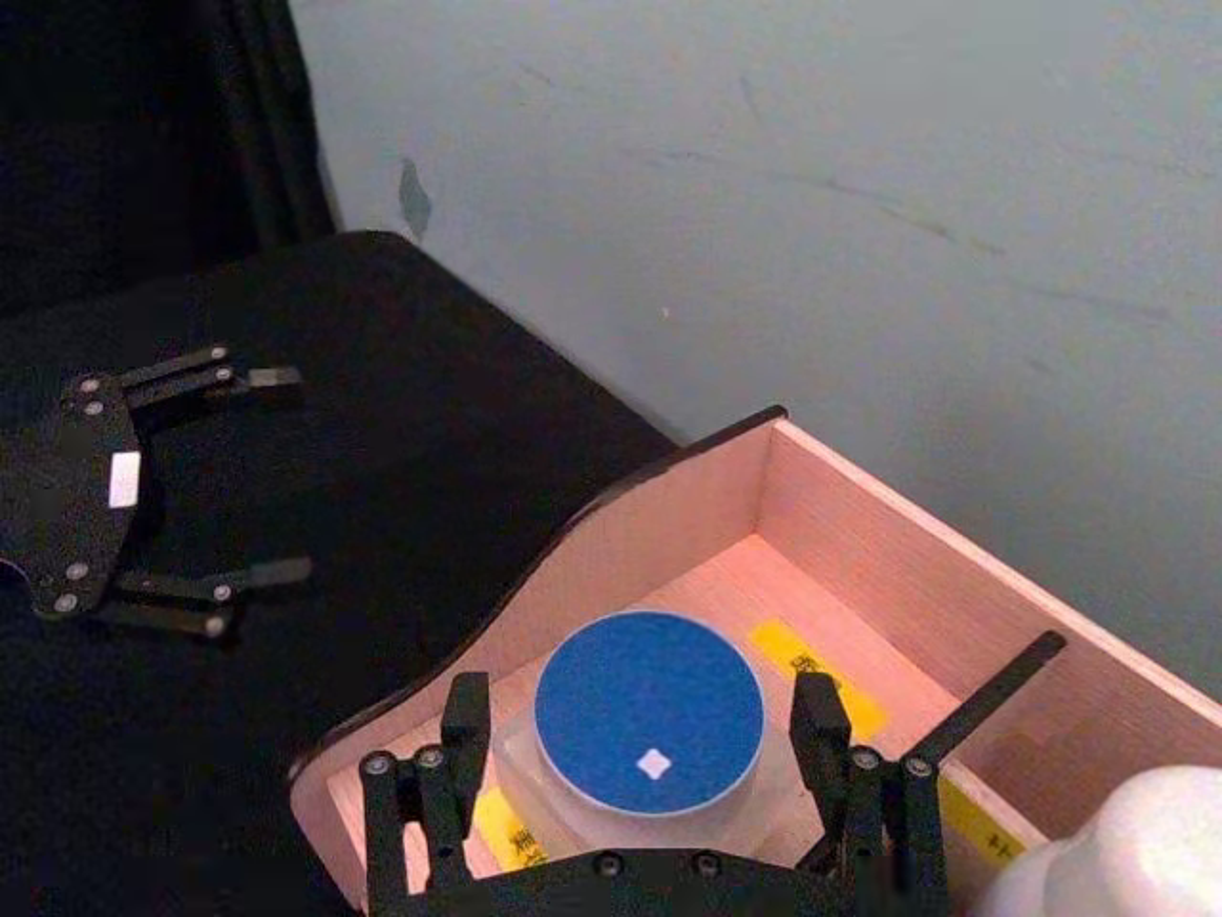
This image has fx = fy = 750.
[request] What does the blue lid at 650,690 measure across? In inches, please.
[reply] 2.0in
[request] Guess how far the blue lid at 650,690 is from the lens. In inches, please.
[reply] 6.7in
